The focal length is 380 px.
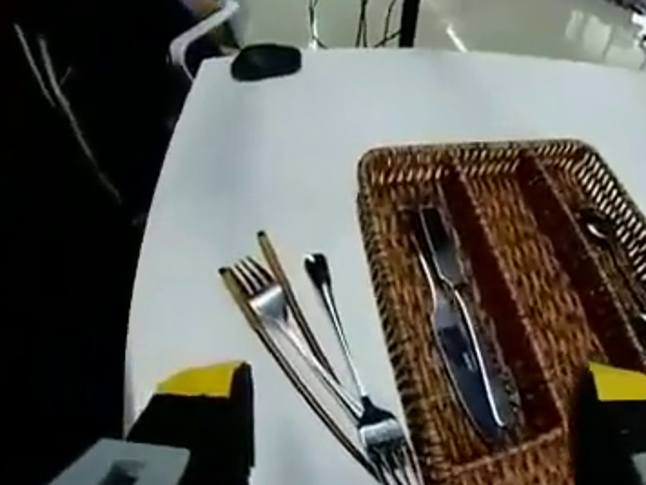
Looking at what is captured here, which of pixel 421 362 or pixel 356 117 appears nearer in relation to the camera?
pixel 421 362

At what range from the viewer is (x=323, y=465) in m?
0.224

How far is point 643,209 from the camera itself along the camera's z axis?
0.329 m

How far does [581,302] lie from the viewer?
0.877 ft

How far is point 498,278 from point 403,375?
9.7 cm

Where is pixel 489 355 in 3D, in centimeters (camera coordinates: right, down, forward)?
(11.8, 8.6, 25.5)

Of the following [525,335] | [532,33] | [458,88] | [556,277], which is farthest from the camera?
[532,33]

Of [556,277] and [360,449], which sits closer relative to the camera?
[360,449]

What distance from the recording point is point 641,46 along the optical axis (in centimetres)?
249.6

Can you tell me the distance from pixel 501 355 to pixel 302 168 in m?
0.256

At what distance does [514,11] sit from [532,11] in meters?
0.261

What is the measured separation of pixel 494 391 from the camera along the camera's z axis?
9.37 inches

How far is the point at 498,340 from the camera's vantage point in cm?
25.9

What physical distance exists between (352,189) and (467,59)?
13.27 inches

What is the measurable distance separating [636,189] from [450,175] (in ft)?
0.857

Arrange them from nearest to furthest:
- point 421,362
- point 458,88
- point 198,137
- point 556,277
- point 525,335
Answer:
1. point 525,335
2. point 421,362
3. point 556,277
4. point 198,137
5. point 458,88

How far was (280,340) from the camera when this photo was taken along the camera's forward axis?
27.8 cm

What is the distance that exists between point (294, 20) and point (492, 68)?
2.405 m

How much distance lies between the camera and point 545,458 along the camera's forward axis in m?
0.204

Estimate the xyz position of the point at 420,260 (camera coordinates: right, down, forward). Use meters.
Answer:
(0.080, 0.016, 0.309)

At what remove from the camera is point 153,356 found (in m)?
0.270

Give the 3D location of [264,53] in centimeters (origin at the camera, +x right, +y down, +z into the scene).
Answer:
(-9.2, -25.4, 48.1)

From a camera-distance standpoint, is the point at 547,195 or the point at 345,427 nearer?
the point at 345,427
